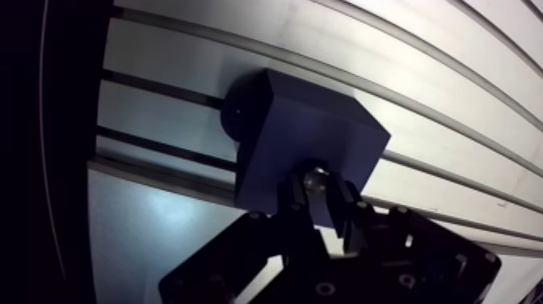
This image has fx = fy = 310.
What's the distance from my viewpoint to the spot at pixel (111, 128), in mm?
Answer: 244 millimeters
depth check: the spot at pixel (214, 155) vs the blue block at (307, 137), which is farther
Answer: The spot at pixel (214, 155)
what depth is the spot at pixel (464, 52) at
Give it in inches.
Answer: 8.4 inches
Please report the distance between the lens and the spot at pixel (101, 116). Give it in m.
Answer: 0.231 meters
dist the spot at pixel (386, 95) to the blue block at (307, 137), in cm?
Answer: 11.0 centimeters
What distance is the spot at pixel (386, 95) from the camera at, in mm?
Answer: 240 millimeters
